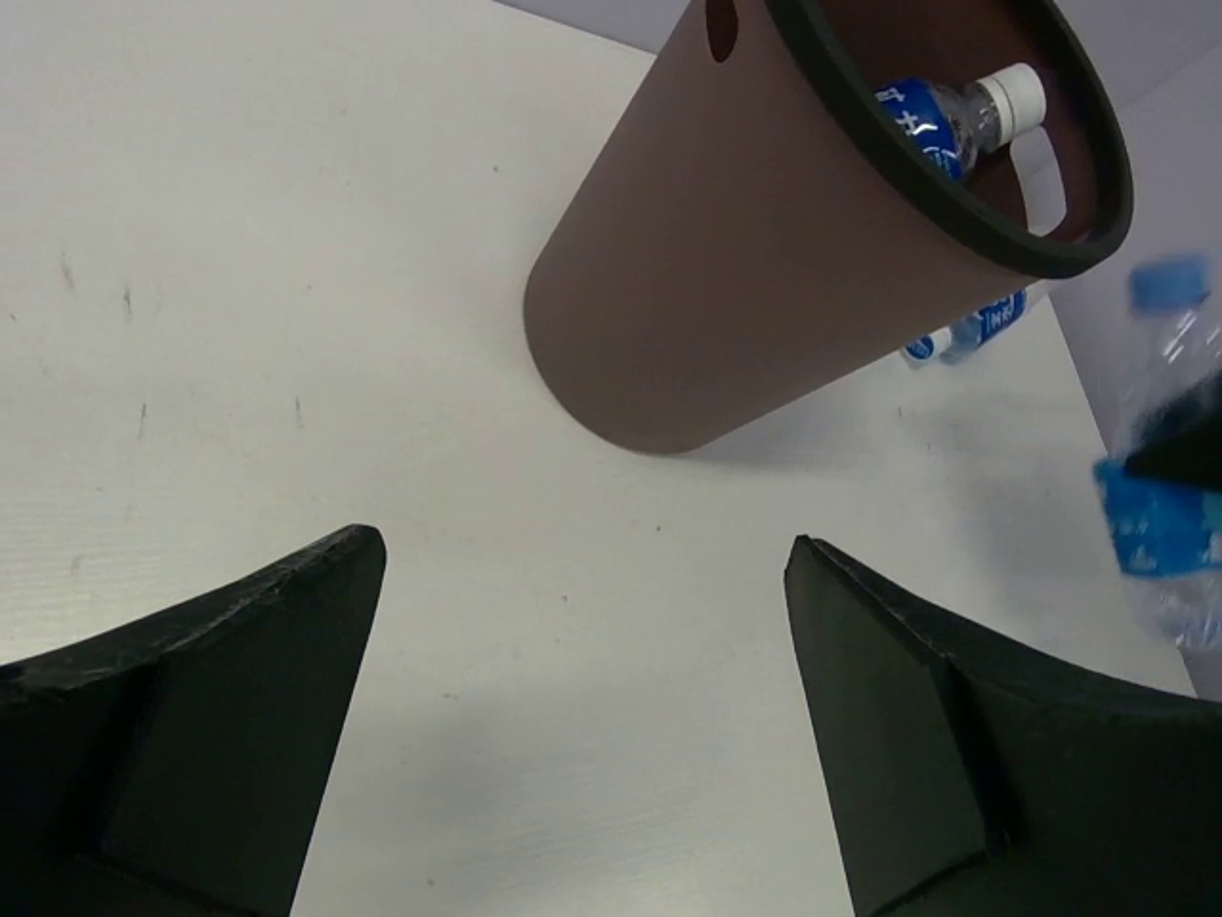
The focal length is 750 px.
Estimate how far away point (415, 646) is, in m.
0.345
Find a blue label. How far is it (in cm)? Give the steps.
Position in the image: (909, 104)
Endpoints: (895, 82), (961, 166)
Size in the image = sqrt((961 - 895)^2 + (166 - 82)^2) = 107 px
Real size: about 4.6 cm
Distance from the camera = focal length * real size / size in the image = 750 * 4.6 / 107 = 32.2 cm
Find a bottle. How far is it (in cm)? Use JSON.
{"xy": [1165, 526], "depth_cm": 41.0}
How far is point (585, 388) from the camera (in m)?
0.404
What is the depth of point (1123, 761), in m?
0.053
